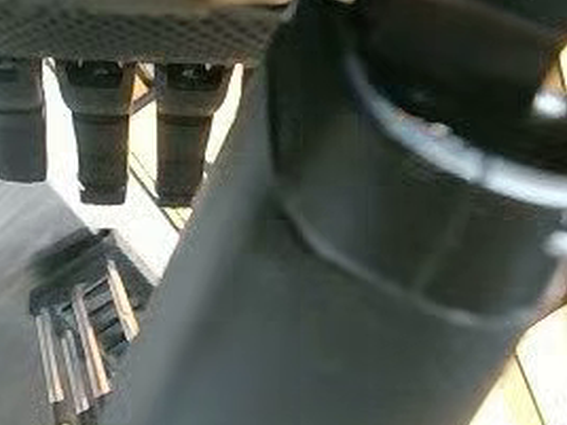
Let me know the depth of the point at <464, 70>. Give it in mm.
Around 58 mm.
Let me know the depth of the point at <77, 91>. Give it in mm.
Around 124 mm.
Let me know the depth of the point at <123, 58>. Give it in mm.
Around 80 mm.
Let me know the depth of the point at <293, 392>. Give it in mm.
Around 62 mm.
